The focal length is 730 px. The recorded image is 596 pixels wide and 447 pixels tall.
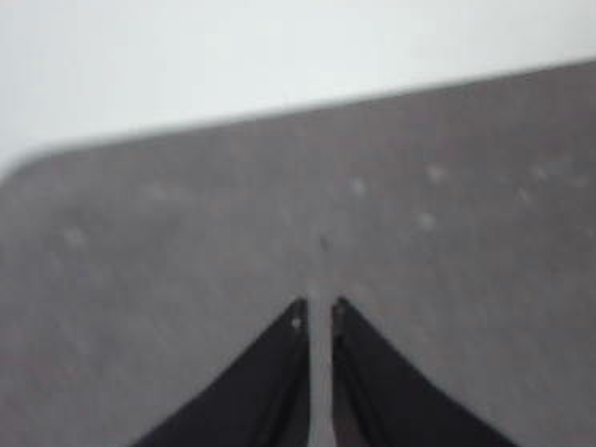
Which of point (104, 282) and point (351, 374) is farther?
point (104, 282)

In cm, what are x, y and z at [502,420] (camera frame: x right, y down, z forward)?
(10.1, 9.7, 36.5)

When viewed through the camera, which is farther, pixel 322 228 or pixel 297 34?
pixel 297 34

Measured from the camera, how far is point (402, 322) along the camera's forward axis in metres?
0.443

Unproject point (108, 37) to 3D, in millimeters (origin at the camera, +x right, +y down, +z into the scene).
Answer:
(-191, -188, 730)

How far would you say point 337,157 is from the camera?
0.652 m

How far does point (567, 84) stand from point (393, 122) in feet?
0.569

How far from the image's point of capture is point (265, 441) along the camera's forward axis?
86 millimetres

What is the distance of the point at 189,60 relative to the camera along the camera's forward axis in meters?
0.739

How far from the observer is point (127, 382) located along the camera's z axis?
45.0cm

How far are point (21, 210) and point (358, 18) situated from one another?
0.371 meters

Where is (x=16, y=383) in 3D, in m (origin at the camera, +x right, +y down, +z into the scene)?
(-0.175, 0.099, 0.469)

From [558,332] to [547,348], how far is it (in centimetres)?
1.5

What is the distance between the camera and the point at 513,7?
0.700 m

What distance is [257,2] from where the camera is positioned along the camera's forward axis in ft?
2.316

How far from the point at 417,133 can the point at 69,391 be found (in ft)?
1.222

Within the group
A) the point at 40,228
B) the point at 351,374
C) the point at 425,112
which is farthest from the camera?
the point at 425,112

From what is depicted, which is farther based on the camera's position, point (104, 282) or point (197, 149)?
point (197, 149)

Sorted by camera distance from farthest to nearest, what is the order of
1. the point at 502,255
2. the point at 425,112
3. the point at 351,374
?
the point at 425,112, the point at 502,255, the point at 351,374

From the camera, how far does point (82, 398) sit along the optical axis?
446mm

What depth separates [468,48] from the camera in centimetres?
72.4

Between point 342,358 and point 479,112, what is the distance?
601mm

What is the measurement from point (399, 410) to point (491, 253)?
41.0 cm
